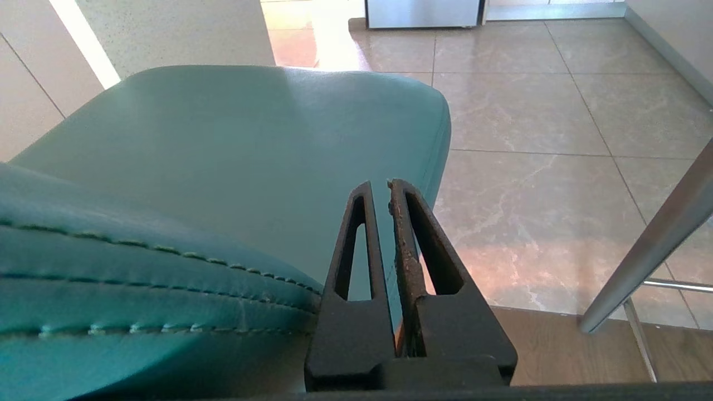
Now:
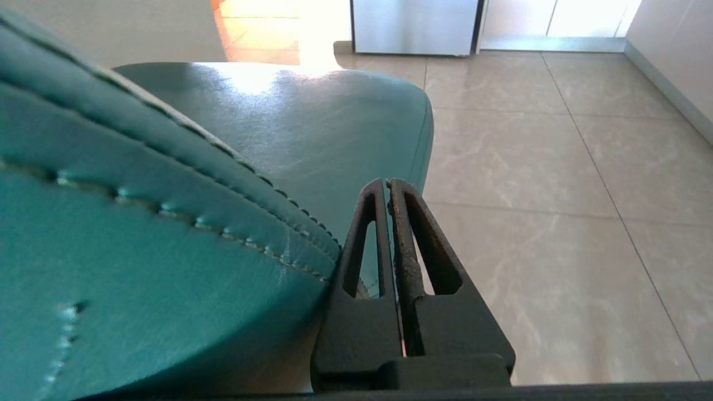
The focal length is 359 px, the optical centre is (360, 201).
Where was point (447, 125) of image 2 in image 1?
[456, 86]
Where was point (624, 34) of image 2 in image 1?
[623, 0]
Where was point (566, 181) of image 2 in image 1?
[563, 128]
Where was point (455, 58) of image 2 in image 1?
[462, 29]
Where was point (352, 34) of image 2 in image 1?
[365, 12]
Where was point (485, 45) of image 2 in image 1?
[491, 16]
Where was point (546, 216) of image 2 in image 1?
[545, 156]
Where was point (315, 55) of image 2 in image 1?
[330, 33]
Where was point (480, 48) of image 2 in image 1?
[486, 19]
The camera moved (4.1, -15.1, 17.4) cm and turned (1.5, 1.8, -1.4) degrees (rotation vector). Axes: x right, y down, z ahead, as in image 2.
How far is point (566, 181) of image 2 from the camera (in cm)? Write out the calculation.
Match in image 1: (563, 128)
Lens distortion: small
With the camera's turn undone = (563, 128) rotated by (-1.5, -1.8, 1.4) degrees = (549, 144)
Parallax in y = 144 - 181 = -37 px
Pixels from centre = 144 - 201 = -57 px
Depth = (focal length · move down - pixels from centre · move ahead) / parallax = (359 · (-15.1) - (-57) · 17.4) / (-37) = (-5420.9 - (-991.8)) / (-37) = -4429.1 / (-37) = 119.7 cm
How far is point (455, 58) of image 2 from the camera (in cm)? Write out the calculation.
Match in image 1: (462, 29)
Lens distortion: small
With the camera's turn undone = (462, 29) rotated by (-1.5, -1.8, 1.4) degrees = (453, 44)
Parallax in y = 44 - 58 = -14 px
Pixels from centre = 44 - 201 = -157 px
Depth = (focal length · move down - pixels from centre · move ahead) / parallax = (359 · (-15.1) - (-157) · 17.4) / (-14) = (-5420.9 - (-2731.8)) / (-14) = -2689.1 / (-14) = 192.1 cm
